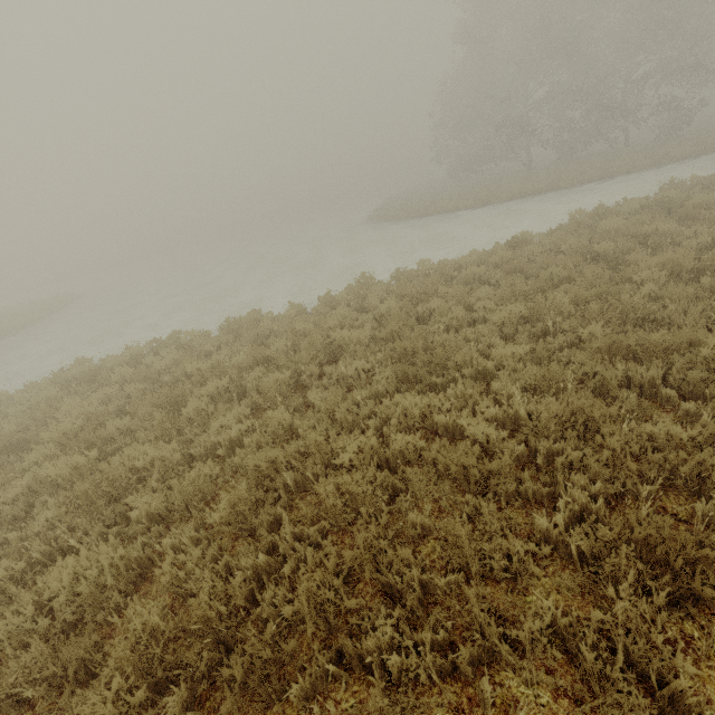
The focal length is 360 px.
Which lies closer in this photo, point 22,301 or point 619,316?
point 619,316

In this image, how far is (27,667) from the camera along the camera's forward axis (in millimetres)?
3211

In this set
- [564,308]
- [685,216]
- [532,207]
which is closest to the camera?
[564,308]

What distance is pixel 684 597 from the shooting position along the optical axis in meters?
2.68

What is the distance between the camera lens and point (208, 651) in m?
2.92

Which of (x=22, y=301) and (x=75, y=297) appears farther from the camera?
(x=22, y=301)

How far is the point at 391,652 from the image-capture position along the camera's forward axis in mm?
2850

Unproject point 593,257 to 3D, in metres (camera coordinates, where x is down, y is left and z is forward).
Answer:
(-2.65, -6.26, 9.48)

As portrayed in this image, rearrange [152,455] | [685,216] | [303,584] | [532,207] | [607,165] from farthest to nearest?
[607,165] > [532,207] > [685,216] > [152,455] > [303,584]

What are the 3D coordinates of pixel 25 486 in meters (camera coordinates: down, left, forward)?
(2.00, 5.15, 5.54)

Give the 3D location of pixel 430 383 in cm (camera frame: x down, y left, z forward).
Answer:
(44, -122, 597)

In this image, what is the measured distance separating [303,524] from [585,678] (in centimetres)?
285

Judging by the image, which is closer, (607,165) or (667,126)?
(607,165)

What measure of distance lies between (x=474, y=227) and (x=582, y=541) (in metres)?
18.9

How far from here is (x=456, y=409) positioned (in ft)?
16.7

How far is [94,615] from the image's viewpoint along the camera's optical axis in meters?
3.82

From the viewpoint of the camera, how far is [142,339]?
14945 millimetres

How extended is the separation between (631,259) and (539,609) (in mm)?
8418

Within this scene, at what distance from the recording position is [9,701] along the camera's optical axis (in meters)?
3.11

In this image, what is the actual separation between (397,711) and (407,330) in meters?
5.84

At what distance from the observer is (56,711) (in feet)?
10.2

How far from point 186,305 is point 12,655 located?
17.8 m
